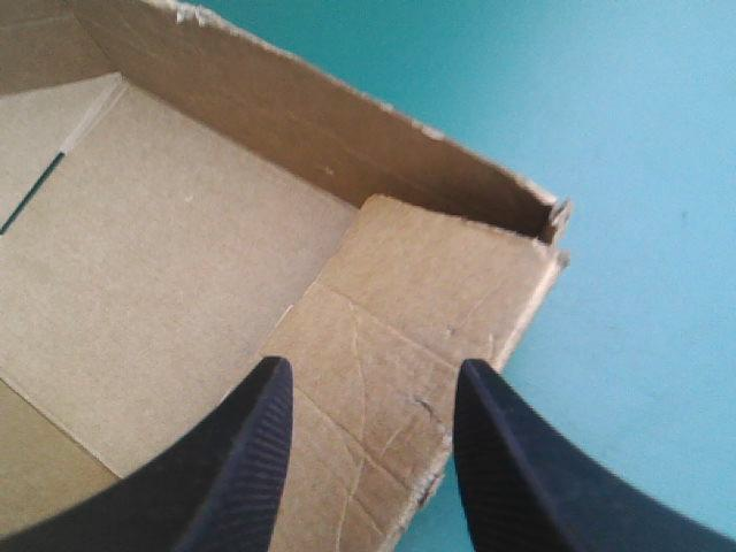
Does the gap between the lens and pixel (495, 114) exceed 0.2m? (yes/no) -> Yes.
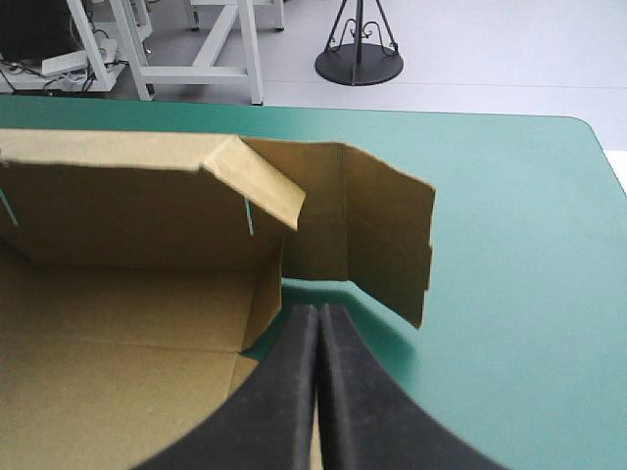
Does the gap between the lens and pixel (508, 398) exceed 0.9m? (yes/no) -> No.
